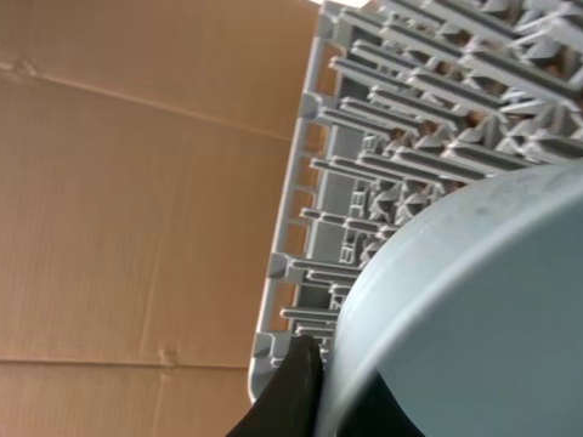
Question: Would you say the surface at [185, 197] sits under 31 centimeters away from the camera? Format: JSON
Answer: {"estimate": false}

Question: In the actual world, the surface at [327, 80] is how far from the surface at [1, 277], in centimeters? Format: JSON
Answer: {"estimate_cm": 49.5}

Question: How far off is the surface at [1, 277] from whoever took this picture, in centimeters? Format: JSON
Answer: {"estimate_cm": 54.8}

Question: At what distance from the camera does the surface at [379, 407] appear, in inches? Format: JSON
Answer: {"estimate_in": 2.4}

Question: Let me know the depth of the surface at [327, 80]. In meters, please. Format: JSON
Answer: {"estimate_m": 0.462}

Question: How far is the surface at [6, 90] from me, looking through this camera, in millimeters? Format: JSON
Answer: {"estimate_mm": 529}

